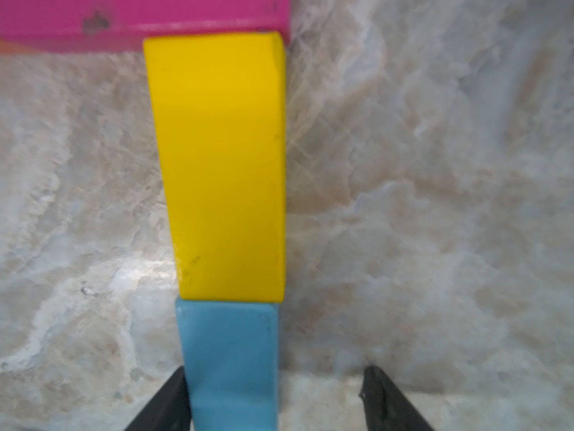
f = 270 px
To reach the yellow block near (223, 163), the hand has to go left.
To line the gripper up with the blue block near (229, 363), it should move 2 cm left and 2 cm up.
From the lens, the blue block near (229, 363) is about 8 cm away.
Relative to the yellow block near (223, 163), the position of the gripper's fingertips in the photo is lower.
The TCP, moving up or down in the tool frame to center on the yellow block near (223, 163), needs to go 7 cm up.
